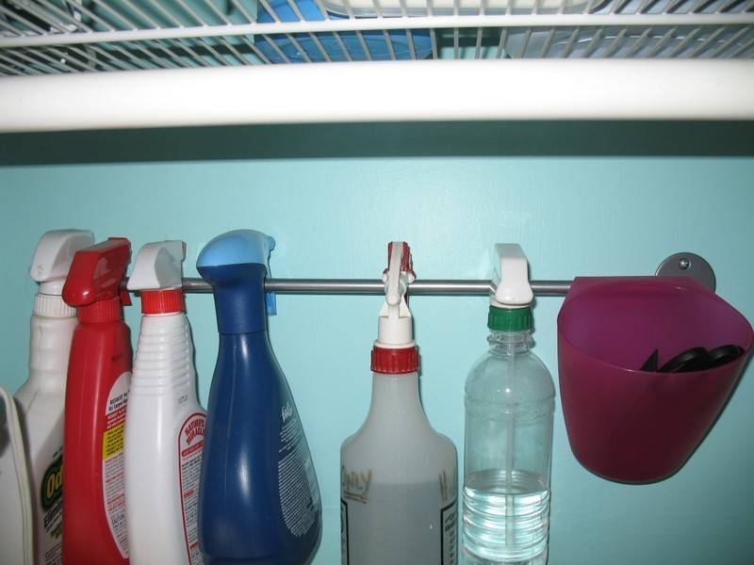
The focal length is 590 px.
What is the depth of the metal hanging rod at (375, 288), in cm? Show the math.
Edge pixels: (181, 285), (569, 288)
True span ~ 37.3 cm
Span in pixels = sqrt((569 - 181)**2 + (288 - 285)**2) = 388 px
Depth = focal length * true span / span in pixels = 590 * 37.3 / 388 = 56.7 cm
